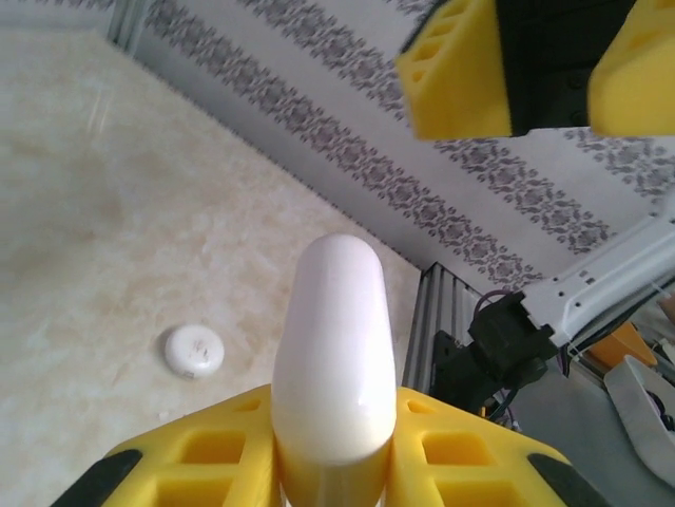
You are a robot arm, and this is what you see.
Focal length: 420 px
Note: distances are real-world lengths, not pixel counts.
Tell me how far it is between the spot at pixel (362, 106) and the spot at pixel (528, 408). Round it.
Around 55 centimeters
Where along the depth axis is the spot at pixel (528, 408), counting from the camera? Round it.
Around 61 centimeters
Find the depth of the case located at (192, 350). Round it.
Around 34 centimeters
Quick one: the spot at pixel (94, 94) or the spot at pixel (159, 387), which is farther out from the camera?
The spot at pixel (94, 94)
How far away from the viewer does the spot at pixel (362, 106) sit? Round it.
Around 72 centimeters
